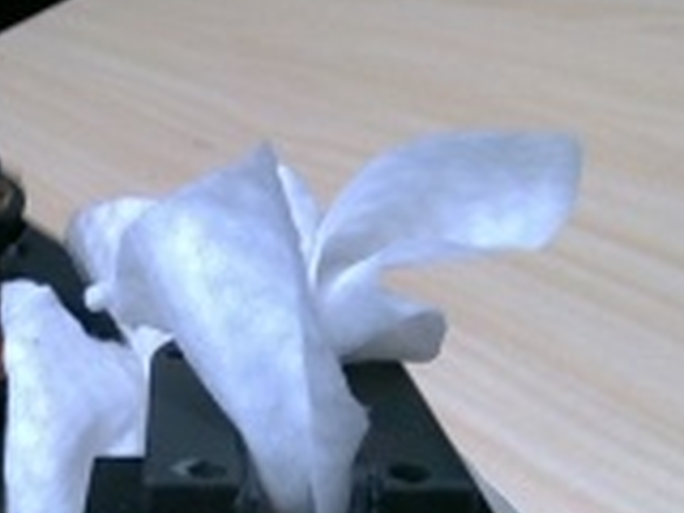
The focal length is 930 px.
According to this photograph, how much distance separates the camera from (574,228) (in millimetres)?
286

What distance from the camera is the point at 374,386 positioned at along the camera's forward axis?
9.6cm

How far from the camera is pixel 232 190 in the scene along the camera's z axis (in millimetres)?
97

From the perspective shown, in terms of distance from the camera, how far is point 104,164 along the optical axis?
1.213ft

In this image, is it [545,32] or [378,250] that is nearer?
[378,250]

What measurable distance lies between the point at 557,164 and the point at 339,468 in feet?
0.16

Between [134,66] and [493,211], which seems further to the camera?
[134,66]

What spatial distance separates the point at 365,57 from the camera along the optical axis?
407mm

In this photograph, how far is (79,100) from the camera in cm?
42.7

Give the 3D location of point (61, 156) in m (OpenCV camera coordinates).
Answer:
(-0.118, -0.043, 0.384)

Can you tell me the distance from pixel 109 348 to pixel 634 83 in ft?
0.90

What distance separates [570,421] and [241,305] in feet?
0.50

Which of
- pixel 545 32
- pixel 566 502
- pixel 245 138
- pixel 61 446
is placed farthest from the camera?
pixel 545 32

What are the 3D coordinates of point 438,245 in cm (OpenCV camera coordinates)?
(1.0, -0.1, 11.0)

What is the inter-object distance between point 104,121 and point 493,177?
32.0cm

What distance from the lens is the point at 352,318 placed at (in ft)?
0.33

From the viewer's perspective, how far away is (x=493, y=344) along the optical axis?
0.819ft

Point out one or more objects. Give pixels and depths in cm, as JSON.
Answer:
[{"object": "crumpled white wipe", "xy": [232, 284], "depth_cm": 9.1}]
